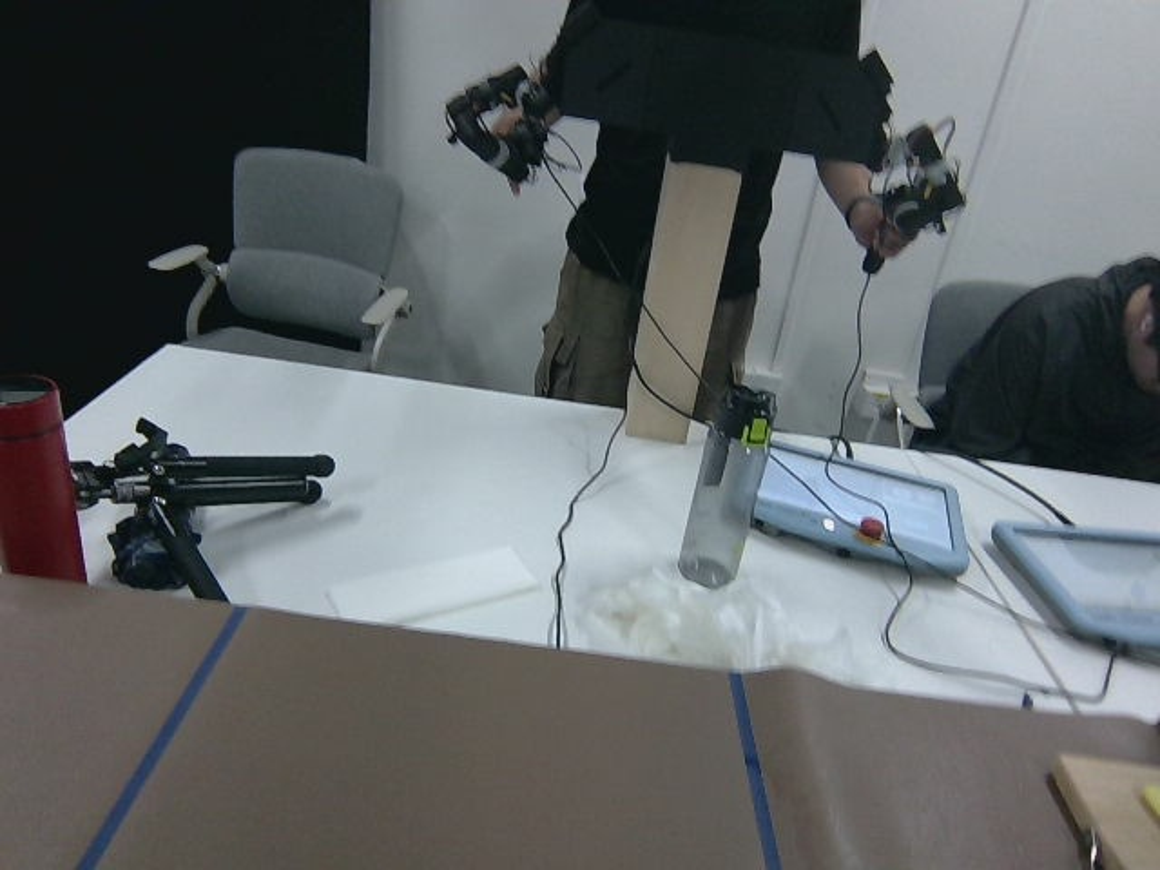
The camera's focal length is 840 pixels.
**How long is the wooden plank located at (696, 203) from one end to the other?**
39.2 centimeters.

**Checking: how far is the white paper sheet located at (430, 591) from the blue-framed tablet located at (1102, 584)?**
81.8 centimeters.

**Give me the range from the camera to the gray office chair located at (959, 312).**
192.0 centimeters.

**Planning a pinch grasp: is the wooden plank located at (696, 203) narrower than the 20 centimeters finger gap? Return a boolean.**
True

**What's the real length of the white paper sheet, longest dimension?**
20.7 centimeters.

